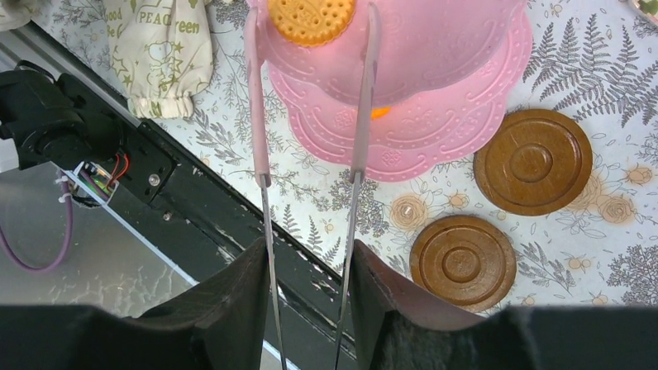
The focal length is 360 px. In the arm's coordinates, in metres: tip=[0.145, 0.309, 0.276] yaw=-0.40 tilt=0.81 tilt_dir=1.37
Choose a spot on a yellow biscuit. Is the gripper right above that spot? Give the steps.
Yellow biscuit: pixel (311, 21)
Going straight down, the gripper lands at: (360, 199)
Error right in the picture ≈ -0.010 m
Error up in the picture ≈ 0.113 m
Picture right, in the arm's axes = (cos(yaw), sin(yaw)) = (cos(-0.40), sin(-0.40)) = (0.921, -0.389)
Picture up, in the arm's axes = (-sin(yaw), cos(yaw)) = (0.389, 0.921)
Move = error right × picture right + error up × picture up = -0.010 × (0.921, -0.389) + 0.113 × (0.389, 0.921) = (0.035, 0.108) m
New position = tip + move = (0.145, 0.309) + (0.035, 0.108) = (0.180, 0.417) m
Length of the move = √(0.035² + 0.108²) = 0.114 m
Lined up (within 0.02 m)? 0.114 ≥ 0.02, so no
